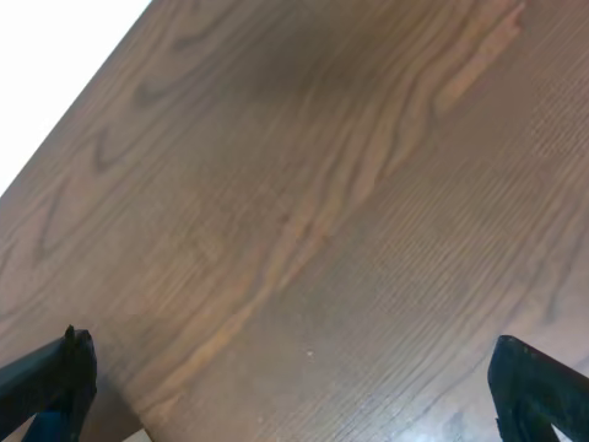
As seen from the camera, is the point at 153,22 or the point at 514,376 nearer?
the point at 514,376

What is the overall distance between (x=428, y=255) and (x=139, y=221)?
307 millimetres

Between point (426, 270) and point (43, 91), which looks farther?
point (43, 91)

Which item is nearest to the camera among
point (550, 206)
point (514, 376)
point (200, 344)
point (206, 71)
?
point (514, 376)

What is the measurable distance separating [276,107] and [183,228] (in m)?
0.161

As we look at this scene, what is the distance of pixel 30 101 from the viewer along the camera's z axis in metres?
0.443

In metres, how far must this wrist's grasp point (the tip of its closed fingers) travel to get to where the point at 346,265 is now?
0.280

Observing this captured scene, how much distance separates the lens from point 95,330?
445mm

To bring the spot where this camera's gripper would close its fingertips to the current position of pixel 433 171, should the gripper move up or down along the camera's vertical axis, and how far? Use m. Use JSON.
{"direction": "up", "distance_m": 0.079}

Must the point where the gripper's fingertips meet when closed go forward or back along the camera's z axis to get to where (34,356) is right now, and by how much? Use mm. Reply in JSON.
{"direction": "back", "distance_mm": 18}

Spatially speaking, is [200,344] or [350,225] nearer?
[350,225]

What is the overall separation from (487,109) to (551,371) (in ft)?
1.062

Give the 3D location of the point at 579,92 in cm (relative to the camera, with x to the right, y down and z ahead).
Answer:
(23.7, -10.6, 32.8)

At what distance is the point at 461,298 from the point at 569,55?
22.4 centimetres

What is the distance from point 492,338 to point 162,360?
1.046ft

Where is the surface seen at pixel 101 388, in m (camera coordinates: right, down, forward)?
(-0.213, 0.185, 0.435)

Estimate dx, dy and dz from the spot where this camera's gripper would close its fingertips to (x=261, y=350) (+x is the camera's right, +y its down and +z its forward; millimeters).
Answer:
(-31, 91, 291)

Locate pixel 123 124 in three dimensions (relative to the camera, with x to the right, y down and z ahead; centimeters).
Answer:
(-19.9, -11.2, 46.1)

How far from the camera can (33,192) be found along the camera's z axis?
0.491 meters

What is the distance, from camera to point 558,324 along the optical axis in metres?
0.316

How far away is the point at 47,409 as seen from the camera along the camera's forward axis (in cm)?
8.2

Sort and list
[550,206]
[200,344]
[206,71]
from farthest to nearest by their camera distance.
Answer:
1. [206,71]
2. [200,344]
3. [550,206]

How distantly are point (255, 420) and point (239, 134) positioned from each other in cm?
28.5

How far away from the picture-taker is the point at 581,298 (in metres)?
0.314

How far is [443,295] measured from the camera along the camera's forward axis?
34.4cm

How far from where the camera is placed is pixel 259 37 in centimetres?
42.0

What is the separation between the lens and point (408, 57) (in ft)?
1.222
